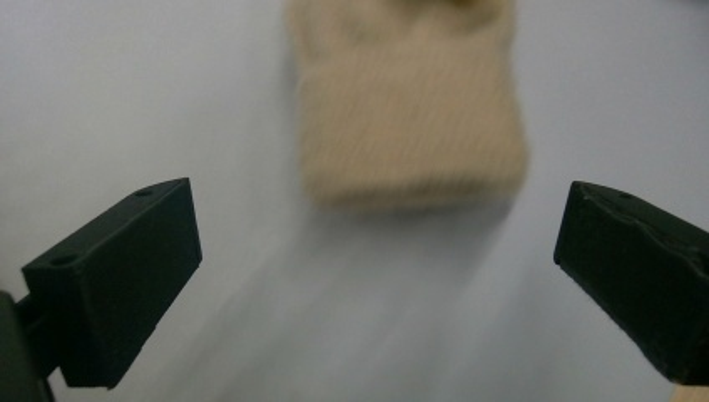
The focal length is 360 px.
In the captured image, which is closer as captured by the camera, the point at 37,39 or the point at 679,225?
the point at 679,225

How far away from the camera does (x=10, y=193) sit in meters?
0.141

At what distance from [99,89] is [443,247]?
6.52 inches

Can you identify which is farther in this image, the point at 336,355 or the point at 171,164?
the point at 171,164

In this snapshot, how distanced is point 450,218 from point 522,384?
6.5 cm

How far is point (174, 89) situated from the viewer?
0.164m

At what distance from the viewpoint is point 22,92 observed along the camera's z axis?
0.158 meters

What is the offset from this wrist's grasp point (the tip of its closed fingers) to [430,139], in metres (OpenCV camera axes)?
(0.017, -0.024, 0.019)

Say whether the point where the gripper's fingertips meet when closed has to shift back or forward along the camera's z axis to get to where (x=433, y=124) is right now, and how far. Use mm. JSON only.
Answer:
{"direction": "forward", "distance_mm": 21}

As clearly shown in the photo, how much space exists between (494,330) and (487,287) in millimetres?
16

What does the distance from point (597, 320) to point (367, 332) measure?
89mm

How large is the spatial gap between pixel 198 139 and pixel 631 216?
0.494ft

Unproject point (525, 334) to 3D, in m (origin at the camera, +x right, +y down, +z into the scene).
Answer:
(0.064, 0.049, 0.134)

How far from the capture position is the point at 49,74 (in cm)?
16.2

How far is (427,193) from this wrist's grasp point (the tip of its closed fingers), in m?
0.026

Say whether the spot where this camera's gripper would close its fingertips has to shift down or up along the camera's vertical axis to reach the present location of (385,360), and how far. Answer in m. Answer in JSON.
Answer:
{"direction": "down", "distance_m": 0.054}

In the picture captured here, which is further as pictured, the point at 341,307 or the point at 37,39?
the point at 37,39

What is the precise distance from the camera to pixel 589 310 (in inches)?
5.48

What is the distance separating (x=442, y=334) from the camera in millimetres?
132

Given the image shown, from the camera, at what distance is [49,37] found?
17.0cm

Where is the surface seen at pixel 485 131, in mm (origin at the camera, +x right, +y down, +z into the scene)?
(47, -25, 131)

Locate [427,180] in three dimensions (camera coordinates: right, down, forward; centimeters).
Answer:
(2.5, -0.7, 12.7)

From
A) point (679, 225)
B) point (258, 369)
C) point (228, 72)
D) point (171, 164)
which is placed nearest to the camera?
point (679, 225)

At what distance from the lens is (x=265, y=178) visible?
5.93 inches

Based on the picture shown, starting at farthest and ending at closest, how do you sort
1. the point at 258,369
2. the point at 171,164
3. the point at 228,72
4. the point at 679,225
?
the point at 228,72, the point at 171,164, the point at 258,369, the point at 679,225

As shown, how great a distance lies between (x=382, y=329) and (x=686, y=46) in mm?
228

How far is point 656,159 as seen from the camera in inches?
6.63
